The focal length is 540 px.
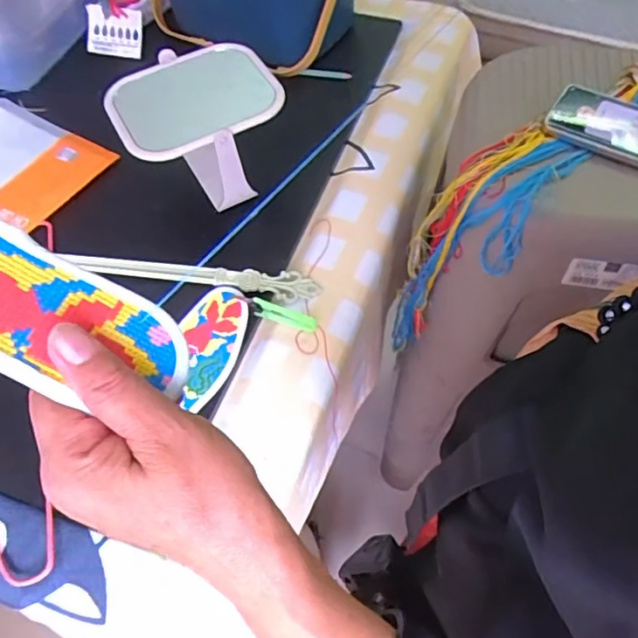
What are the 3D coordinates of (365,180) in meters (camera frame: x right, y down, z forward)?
(0.058, -0.169, 0.666)

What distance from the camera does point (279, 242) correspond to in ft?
2.616

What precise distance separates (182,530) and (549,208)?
443 millimetres

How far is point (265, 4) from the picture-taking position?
0.727 metres

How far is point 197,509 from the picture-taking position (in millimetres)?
199

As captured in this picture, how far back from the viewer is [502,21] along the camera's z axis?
1.249 meters

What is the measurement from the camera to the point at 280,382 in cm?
52.5

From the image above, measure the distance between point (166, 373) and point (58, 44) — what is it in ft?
2.498

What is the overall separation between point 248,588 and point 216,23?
847mm

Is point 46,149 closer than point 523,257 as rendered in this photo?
No

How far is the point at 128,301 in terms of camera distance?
0.776 feet

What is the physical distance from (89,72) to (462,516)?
2.556 ft

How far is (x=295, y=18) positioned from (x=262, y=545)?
756mm

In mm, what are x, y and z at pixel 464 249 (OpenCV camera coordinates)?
(156, -74, 579)

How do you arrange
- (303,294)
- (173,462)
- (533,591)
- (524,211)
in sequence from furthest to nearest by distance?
(303,294) > (524,211) > (533,591) > (173,462)

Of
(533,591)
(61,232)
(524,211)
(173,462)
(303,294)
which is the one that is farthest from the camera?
(61,232)

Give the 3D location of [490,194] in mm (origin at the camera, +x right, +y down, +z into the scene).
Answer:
(166, -120, 521)

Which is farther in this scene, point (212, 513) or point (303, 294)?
point (303, 294)

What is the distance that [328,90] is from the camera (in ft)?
2.491

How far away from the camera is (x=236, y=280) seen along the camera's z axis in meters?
0.576

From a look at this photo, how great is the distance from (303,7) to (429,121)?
23.4cm

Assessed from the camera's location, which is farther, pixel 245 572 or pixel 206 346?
pixel 206 346

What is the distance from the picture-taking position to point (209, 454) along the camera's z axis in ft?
0.678
